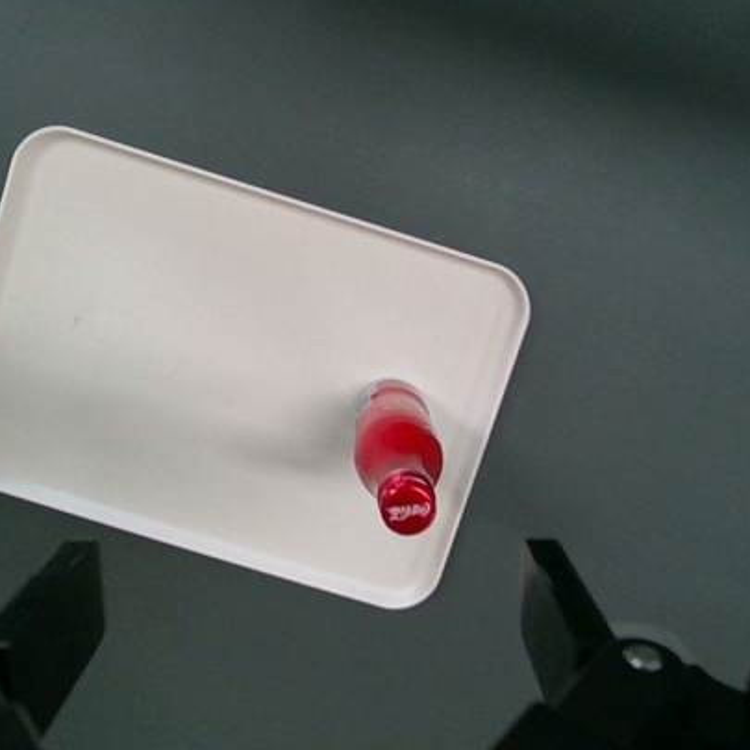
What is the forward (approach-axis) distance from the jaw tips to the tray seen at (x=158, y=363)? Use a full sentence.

In the gripper's forward direction, the gap from the tips to the tray measures 13.9 in.

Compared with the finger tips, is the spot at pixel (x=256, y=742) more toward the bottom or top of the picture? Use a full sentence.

The spot at pixel (x=256, y=742) is closer to the bottom edge than the finger tips.

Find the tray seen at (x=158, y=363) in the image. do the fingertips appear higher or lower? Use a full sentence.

The fingertips are lower in the image.

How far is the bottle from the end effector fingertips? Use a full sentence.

The gap between the jaw tips and the bottle is about 9.2 in.

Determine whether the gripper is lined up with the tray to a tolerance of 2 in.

No

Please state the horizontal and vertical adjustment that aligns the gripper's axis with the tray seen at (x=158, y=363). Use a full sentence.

The alignment correction needed for the tray seen at (x=158, y=363) in gripper coordinates is 5.1 in to the left and 1.3 in down.

